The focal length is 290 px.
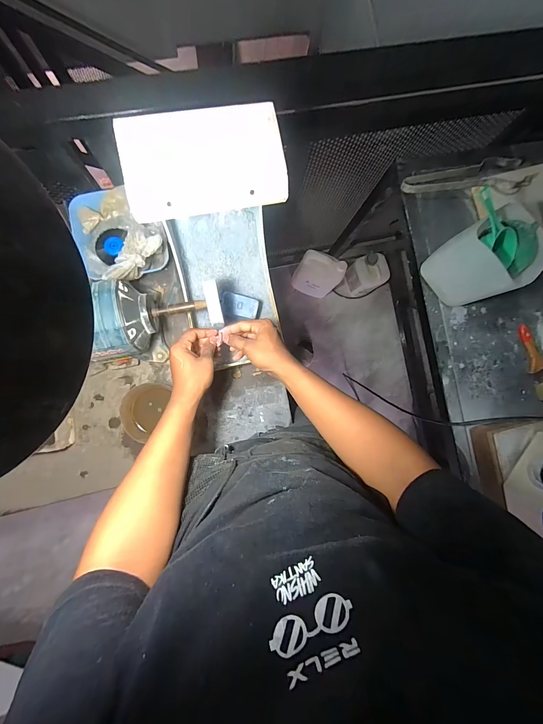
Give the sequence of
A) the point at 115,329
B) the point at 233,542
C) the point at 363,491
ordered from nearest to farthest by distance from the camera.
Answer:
1. the point at 233,542
2. the point at 363,491
3. the point at 115,329

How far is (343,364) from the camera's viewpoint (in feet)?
4.70

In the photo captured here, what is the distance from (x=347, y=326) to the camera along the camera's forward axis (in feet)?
4.70

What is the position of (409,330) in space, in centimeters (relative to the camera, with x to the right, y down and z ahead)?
(58.3, -13.5, 123.8)

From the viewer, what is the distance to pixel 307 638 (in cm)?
20.7

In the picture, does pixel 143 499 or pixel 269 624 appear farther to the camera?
pixel 143 499

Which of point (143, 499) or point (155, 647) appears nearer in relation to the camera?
point (155, 647)

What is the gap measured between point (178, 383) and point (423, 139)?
0.81 m

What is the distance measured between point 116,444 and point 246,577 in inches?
19.33

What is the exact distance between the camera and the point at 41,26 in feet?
3.75

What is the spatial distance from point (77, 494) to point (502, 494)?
94.0 centimetres

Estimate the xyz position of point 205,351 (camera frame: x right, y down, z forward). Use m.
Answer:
(-0.117, -0.018, 0.510)

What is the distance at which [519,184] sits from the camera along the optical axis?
71.0 cm

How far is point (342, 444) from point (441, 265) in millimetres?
499

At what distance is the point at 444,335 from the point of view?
2.389 feet

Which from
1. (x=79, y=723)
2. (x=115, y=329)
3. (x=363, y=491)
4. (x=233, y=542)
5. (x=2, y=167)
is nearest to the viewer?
(x=2, y=167)

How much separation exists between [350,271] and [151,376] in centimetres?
104.7

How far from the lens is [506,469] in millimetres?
647

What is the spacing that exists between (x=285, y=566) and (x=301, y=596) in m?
0.03

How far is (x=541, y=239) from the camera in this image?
0.57 meters

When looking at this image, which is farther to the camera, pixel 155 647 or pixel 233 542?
pixel 233 542

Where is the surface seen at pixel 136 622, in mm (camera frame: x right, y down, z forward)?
(-105, 202, 222)

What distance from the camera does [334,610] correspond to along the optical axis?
219mm
